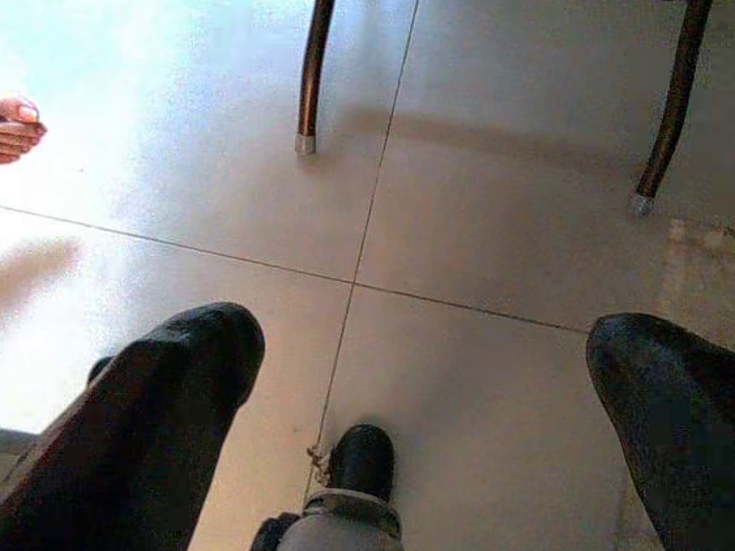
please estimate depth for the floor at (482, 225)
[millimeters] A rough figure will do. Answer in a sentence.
I'd estimate 633 millimeters.
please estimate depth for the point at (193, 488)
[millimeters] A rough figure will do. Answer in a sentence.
I'd estimate 77 millimeters.
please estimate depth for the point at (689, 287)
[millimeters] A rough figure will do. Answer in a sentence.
I'd estimate 616 millimeters.
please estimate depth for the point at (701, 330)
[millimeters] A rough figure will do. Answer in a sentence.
I'd estimate 611 millimeters.
